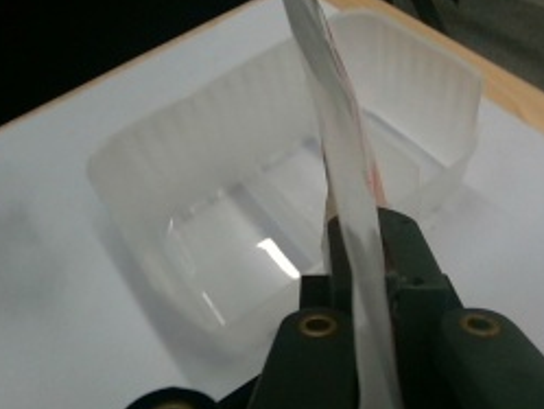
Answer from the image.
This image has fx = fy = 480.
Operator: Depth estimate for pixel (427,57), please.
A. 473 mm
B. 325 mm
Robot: B.
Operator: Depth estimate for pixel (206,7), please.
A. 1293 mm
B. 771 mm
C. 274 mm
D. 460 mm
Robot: B.
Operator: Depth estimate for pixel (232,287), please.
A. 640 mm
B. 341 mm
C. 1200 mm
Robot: B.
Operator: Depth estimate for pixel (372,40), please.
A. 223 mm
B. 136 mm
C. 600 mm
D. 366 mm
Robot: D.
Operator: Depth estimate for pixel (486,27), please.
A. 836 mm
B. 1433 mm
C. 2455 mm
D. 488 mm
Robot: B.
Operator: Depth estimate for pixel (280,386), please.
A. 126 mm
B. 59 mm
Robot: B.
